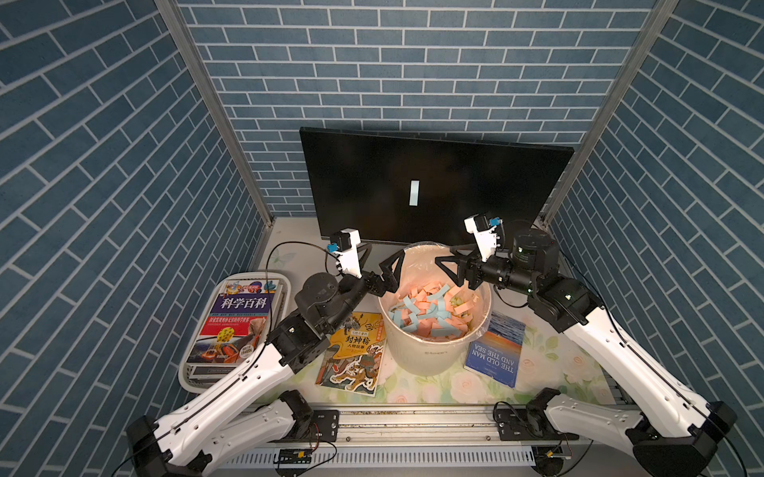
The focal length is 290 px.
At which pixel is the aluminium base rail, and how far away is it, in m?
(462, 433), 0.744 m
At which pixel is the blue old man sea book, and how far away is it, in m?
(494, 352), 0.862 m
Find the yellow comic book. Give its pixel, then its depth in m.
(351, 362), 0.838 m
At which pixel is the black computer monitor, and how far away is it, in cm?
(397, 188), 74.5 cm
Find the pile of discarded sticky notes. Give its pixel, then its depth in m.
(433, 311), 0.804 m
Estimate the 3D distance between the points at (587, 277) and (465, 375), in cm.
57.3
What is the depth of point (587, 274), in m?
1.025
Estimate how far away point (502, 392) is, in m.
0.807
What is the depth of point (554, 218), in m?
1.237
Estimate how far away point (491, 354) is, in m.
0.857
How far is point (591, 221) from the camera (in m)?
0.999
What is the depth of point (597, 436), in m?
0.531
